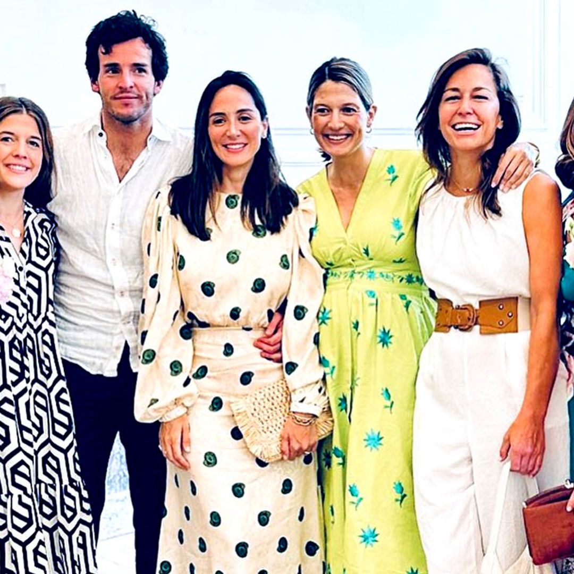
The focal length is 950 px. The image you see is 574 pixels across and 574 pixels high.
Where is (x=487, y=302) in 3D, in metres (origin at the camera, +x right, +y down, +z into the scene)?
(0.44, 0.03, 2.07)

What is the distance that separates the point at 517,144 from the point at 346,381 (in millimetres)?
672

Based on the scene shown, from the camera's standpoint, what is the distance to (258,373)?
226cm

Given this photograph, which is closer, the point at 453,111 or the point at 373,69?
the point at 453,111

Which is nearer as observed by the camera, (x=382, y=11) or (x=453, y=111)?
(x=453, y=111)

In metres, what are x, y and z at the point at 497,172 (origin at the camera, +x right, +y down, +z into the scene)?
(0.46, -0.25, 2.07)

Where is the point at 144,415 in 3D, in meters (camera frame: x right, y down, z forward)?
(-0.34, 0.31, 2.26)

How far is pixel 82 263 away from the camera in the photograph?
2.39 m

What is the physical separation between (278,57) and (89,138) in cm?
151

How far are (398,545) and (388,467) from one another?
184 millimetres

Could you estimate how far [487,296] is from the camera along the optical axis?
6.78ft

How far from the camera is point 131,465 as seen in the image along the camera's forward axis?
249 cm

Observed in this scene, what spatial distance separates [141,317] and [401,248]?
2.14 ft

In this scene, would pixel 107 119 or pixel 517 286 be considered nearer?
pixel 517 286

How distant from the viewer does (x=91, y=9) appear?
3627 mm

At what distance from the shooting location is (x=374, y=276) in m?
2.25

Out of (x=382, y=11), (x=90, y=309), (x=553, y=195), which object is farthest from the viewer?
(x=382, y=11)

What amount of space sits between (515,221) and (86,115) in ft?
6.88

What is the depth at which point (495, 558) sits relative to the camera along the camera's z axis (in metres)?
1.95

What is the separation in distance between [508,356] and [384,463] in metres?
0.40

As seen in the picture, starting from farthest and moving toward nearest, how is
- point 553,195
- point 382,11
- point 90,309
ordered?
point 382,11 > point 90,309 > point 553,195

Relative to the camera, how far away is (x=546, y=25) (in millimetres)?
3906

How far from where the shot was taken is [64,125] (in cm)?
360
